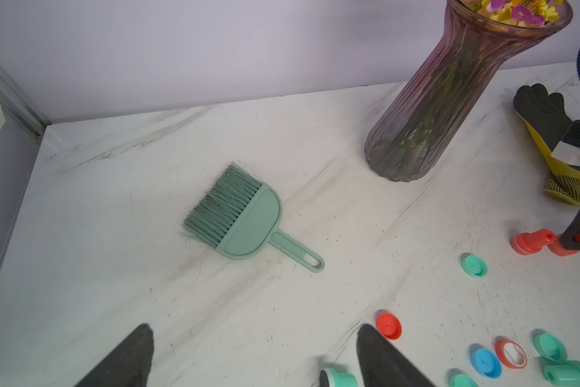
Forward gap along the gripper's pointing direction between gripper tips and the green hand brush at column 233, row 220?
23.4 cm
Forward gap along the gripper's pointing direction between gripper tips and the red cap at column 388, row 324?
13.2 cm
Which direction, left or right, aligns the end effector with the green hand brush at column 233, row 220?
left
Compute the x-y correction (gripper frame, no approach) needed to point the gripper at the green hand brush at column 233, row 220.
3.5 cm to the left / 9.0 cm down
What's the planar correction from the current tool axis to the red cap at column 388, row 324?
15.6 cm to the right / 16.5 cm down
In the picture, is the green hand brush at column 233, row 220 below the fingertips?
no
